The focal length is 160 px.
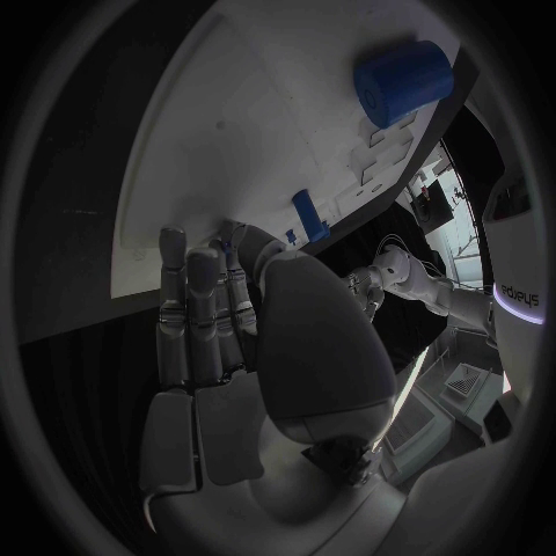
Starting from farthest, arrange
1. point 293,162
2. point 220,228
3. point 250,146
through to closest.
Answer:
1. point 220,228
2. point 293,162
3. point 250,146

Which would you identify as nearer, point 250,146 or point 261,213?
point 250,146

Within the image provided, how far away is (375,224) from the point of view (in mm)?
1092

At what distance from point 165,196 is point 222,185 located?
1.27 inches

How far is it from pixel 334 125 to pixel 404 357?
5.827 ft

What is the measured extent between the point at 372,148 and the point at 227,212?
134 mm

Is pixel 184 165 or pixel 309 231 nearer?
pixel 184 165

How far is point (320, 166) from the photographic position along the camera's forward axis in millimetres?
127

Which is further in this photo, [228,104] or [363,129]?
[363,129]

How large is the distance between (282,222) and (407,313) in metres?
1.62

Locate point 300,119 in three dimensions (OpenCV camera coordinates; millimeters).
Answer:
(16, -76, 75)

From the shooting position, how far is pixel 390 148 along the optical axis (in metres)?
0.11

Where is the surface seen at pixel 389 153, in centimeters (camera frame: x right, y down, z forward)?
(11.7, -10.1, 11.4)

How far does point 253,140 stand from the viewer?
0.211ft

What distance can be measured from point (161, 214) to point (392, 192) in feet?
1.75

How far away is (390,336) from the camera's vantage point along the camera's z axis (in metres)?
1.10

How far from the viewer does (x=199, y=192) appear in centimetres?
7.5

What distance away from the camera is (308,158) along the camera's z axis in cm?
9.5

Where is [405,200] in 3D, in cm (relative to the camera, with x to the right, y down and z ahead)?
(131.6, -61.3, 116.1)

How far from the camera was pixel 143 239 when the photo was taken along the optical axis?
0.07m

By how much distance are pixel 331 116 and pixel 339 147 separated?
3.8 centimetres

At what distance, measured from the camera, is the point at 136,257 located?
0.10 metres

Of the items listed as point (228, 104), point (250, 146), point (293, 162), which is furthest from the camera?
point (293, 162)
